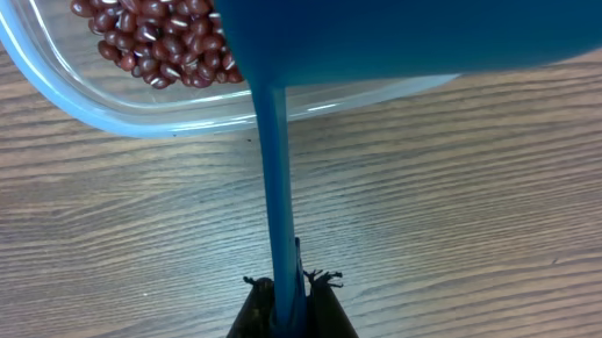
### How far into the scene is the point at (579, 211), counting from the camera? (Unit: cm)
23.1 cm.

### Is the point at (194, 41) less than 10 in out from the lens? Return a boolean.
True

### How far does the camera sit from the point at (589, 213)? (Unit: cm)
23.1 cm.

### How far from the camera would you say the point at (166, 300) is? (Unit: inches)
9.7 in.

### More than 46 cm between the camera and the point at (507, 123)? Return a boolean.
False

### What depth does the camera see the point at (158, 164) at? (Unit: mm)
206 mm.

